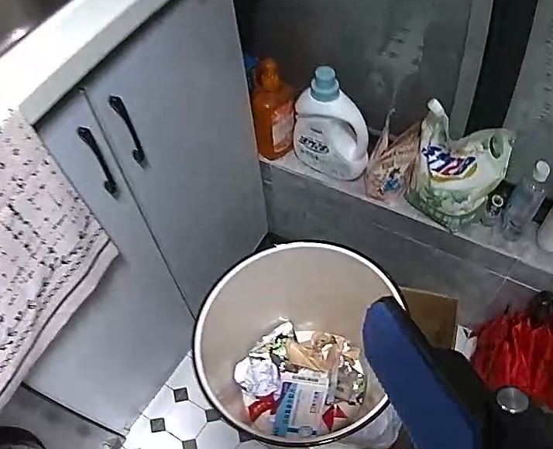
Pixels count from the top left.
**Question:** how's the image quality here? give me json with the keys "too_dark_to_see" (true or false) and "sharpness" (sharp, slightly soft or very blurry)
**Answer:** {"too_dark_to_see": false, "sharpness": "slightly soft"}

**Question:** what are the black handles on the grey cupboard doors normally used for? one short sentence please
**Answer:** they're used for pulling the cupboard doors open and closed.

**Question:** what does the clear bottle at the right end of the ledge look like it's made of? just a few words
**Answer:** clear plastic

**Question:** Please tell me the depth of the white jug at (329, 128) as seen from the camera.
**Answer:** 940 millimetres

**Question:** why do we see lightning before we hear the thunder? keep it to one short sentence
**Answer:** light travels much faster than sound, so the flash reaches us first.

